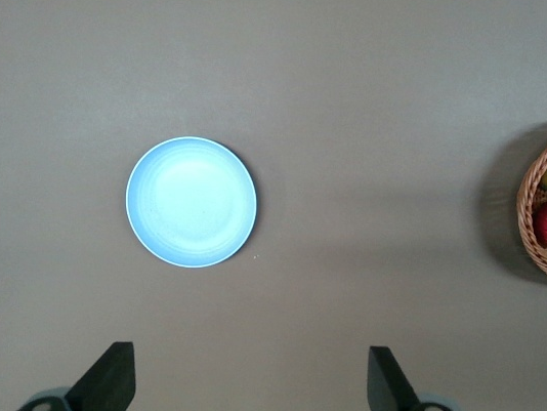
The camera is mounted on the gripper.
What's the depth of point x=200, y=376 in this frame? 0.664 m
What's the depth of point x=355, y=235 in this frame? 0.621 m
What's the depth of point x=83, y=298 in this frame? 0.654 m
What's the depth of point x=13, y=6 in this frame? 0.598 m
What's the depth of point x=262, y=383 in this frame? 0.661 m
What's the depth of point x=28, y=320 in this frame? 0.664 m
